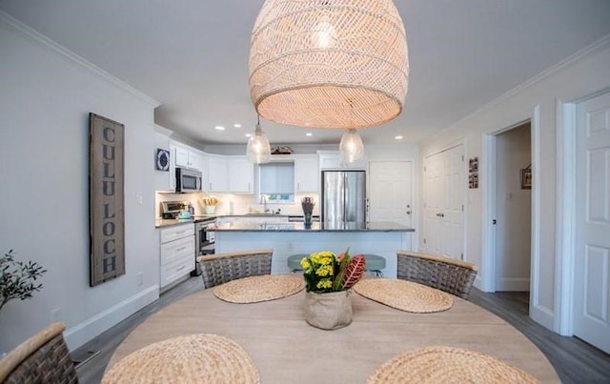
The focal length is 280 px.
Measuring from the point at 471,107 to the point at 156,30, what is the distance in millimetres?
3399

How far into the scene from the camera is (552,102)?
2393 millimetres

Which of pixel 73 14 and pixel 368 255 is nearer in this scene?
pixel 73 14

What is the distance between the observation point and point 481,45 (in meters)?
1.99

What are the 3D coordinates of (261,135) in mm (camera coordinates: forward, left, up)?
(2811, 441, 572)

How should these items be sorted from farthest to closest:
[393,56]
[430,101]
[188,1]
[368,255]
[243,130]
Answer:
[243,130] → [430,101] → [368,255] → [188,1] → [393,56]

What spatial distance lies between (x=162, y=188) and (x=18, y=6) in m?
2.46

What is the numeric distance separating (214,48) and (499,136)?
335 cm

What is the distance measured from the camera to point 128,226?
274 cm

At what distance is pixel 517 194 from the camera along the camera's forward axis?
135 inches

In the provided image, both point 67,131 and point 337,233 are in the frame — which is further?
point 337,233

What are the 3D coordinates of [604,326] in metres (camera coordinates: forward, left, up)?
(2.04, -2.21, -0.99)

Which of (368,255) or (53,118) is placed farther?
(368,255)

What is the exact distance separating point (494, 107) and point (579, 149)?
3.79 feet

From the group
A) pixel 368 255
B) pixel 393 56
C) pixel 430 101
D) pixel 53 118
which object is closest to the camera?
pixel 393 56

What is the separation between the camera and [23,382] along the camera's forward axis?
0.63 meters

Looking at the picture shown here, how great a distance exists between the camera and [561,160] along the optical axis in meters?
2.28

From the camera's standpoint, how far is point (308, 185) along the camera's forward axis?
219 inches

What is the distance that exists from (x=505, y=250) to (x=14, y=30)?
495 centimetres

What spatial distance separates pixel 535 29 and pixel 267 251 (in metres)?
2.28

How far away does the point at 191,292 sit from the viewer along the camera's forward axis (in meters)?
3.49

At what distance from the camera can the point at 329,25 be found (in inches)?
30.6

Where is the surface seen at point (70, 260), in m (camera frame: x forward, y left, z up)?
(2.13, 1.81, -0.53)
